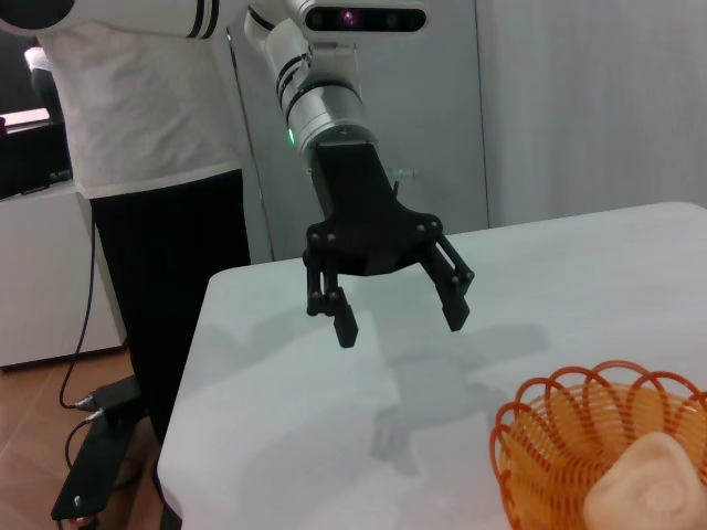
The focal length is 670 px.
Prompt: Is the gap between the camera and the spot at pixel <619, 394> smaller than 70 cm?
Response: yes

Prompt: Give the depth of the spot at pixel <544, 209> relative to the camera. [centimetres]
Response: 158 cm

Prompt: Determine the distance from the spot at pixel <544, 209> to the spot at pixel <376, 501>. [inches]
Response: 51 in

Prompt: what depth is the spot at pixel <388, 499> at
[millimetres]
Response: 392 mm

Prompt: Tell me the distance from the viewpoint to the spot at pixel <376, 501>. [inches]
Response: 15 in

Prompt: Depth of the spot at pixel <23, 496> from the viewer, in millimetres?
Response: 1545 mm

